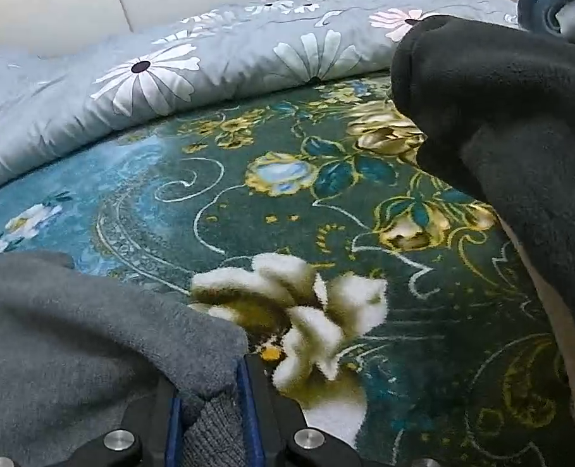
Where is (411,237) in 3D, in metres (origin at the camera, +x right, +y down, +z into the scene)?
(0.094, 0.002, 0.283)

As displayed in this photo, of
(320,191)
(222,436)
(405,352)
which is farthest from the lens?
(320,191)

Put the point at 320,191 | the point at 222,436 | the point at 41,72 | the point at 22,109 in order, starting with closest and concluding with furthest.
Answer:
the point at 222,436 < the point at 320,191 < the point at 22,109 < the point at 41,72

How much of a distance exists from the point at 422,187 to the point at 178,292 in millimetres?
223

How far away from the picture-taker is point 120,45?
998mm

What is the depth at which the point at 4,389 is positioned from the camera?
140 millimetres

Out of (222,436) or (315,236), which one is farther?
(315,236)

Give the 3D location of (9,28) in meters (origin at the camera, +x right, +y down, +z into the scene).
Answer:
(-1.188, -0.992, 1.246)

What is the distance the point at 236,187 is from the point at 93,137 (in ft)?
1.02

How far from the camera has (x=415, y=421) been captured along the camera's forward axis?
17.7 cm

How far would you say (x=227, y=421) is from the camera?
100 mm

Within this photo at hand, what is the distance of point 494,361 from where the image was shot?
19.4 centimetres

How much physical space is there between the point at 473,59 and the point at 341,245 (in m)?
0.18

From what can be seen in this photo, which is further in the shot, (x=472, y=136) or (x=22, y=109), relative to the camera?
(x=22, y=109)

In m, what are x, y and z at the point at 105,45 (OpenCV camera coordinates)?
(-0.606, -0.690, 1.159)

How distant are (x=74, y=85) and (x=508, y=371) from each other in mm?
769

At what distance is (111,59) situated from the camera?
71.2 centimetres

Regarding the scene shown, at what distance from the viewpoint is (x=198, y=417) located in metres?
0.10

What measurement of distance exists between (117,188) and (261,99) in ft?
0.81

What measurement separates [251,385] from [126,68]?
61.6 cm

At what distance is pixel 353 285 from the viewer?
257 millimetres

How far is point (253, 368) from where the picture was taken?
4.21 inches

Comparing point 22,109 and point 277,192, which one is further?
point 22,109
